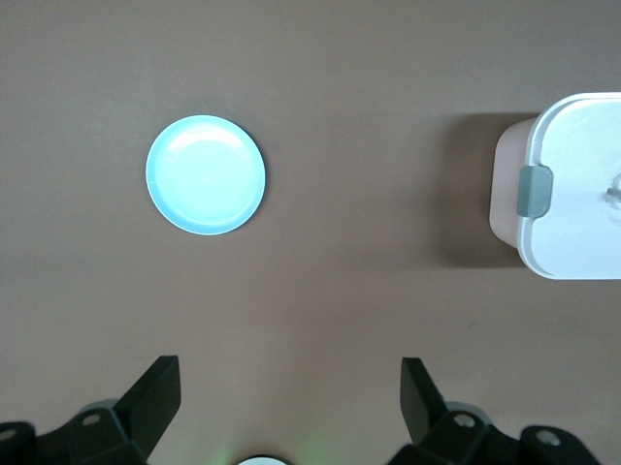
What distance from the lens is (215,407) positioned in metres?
0.692

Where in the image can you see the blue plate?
(205, 174)

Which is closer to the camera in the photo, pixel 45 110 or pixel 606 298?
pixel 45 110

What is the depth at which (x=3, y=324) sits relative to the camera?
2.111ft

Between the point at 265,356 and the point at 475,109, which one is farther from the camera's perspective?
the point at 265,356

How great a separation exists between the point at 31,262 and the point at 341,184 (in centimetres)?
53.1

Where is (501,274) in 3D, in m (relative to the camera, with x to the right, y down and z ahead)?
(0.328, 0.066, 0.653)

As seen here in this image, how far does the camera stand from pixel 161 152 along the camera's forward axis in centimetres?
58.0

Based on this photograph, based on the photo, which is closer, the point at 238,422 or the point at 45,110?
the point at 45,110

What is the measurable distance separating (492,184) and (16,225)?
0.778 meters

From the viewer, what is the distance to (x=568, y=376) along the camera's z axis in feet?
2.304

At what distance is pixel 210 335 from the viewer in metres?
0.661

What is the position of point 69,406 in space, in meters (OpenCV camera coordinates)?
(-0.447, 0.311, 0.682)

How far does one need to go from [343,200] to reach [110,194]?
37.8 centimetres

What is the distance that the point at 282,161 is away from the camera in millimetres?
600

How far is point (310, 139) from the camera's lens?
59.4 centimetres

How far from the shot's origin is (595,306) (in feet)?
2.207

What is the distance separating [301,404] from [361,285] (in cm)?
25.6
